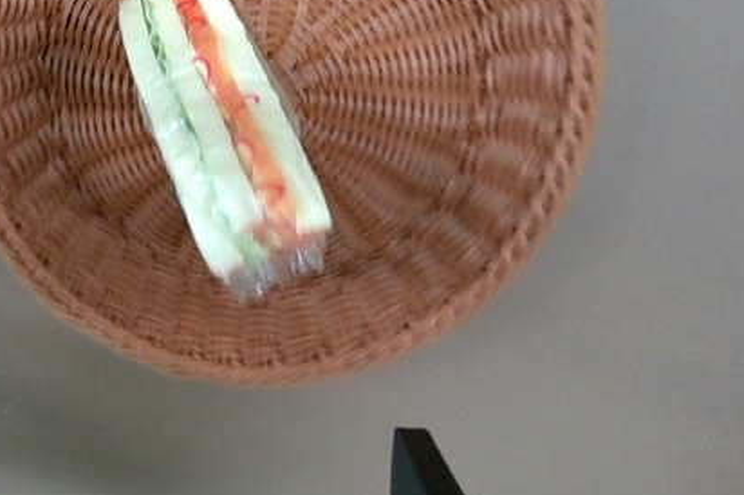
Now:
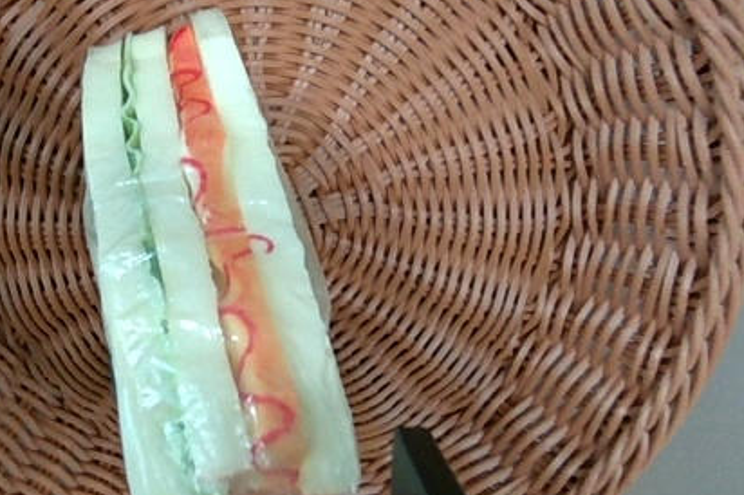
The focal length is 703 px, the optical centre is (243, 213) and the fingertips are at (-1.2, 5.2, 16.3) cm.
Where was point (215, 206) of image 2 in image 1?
[219, 83]
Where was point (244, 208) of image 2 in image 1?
[237, 80]
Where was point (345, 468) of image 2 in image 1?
[321, 214]
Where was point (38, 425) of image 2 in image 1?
[142, 273]
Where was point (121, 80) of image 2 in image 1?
[145, 18]
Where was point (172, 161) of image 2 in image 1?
[187, 61]
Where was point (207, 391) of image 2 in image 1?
[231, 183]
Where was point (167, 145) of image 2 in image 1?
[182, 52]
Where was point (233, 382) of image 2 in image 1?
[246, 177]
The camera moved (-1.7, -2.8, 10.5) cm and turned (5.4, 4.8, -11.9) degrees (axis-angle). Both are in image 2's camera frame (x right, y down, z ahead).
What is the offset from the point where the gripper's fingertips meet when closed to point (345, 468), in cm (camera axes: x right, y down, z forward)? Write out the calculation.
Same point in image 1: (321, 214)
Lens distortion: small
Corrected for the turn = (321, 214) rotated by (-5.4, -4.8, 11.9) degrees = (254, 290)
Disparity in y = 290 − 468 = -178 px
Pixels from centre = 290 − 213 = 77 px
Depth = (focal length × move down − pixels from centre × move ahead) / disparity = (703 × (-2.8) − 77 × 10.5) / (-178) = (-1968.4 − 808.5) / (-178) = -2776.9 / (-178) = 15.6 cm
Right of the camera = (x − centre x) × depth / focal length = (345 − 243) × 15.6 / 703 = 2.3 cm
Down from the camera = (y − centre y) × depth / focal length = (468 − 213) × 15.6 / 703 = 5.7 cm
Offset = (right, down, depth) − fingertips = (2.3, 5.7, 15.6) − (-1.2, 5.2, 16.3) = (3.5, 0.5, -0.7) cm
Between the fingers? maybe
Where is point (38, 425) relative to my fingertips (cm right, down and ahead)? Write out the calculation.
Same point in image 1: (142, 273)
Lens distortion: small
Corrected for the turn = (142, 273) rotated by (-5.4, -4.8, 11.9) degrees = (62, 312)
Disparity in y = 312 − 425 = -113 px
Pixels from centre = 312 − 213 = 99 px
Depth = (focal length × move down − pixels from centre × move ahead) / disparity = (703 × (-2.8) − 99 × 10.5) / (-113) = (-1968.4 − 1039.5) / (-113) = -3007.9 / (-113) = 26.6 cm
Right of the camera = (x − centre x) × depth / focal length = (38 − 243) × 26.6 / 703 = -7.8 cm
Down from the camera = (y − centre y) × depth / focal length = (425 − 213) × 26.6 / 703 = 8.0 cm
Offset = (right, down, depth) − fingertips = (-7.8, 8.0, 26.6) − (-1.2, 5.2, 16.3) = (-6.6, 2.8, 10.3) cm
Between the fingers? no
